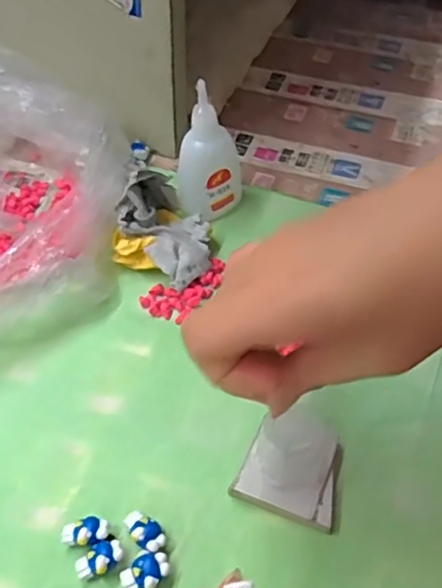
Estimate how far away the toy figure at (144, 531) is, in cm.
28.2
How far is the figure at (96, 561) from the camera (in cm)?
27.4
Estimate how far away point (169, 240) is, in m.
0.38
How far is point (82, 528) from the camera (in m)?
0.28
